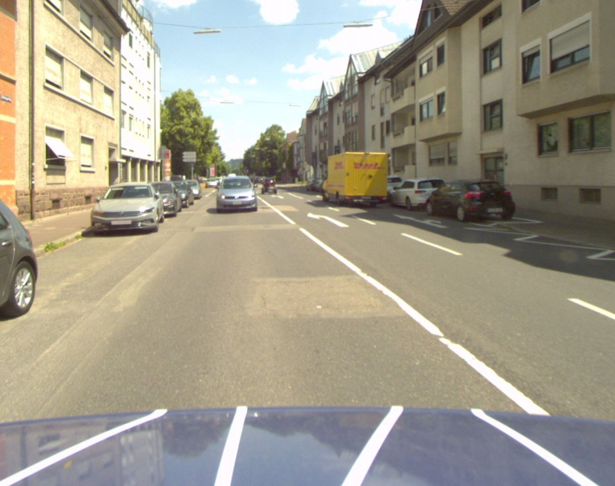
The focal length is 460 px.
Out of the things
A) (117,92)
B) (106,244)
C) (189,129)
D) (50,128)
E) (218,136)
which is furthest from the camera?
(218,136)

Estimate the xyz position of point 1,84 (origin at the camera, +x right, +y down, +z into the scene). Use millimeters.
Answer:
(-9152, -4650, 12035)

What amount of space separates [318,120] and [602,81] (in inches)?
2050

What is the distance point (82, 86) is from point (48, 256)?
1238cm

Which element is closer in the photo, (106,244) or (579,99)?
(106,244)

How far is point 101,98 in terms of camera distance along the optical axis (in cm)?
2121

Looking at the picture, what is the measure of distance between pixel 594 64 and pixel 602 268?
25.7 feet

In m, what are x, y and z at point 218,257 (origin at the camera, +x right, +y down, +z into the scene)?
(-1.89, 0.28, 9.46)

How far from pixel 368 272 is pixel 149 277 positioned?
3.92m

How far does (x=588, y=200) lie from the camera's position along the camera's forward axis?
1680 cm

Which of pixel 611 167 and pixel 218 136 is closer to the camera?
pixel 611 167

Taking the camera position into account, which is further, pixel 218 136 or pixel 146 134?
pixel 218 136

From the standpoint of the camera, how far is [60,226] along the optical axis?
46.0 ft

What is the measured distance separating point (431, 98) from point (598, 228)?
1428 centimetres

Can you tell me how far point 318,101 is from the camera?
224ft

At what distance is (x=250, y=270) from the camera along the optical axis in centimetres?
861

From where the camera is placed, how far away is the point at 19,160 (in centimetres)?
1337

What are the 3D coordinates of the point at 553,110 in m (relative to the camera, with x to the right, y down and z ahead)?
(8.34, -4.67, 16.72)

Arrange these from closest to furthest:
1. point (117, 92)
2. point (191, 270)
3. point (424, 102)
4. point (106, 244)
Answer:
1. point (191, 270)
2. point (106, 244)
3. point (117, 92)
4. point (424, 102)

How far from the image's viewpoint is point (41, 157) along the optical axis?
1489 cm

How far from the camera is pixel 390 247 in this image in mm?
11986

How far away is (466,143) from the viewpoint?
2492cm

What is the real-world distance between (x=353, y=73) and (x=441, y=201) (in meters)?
31.7
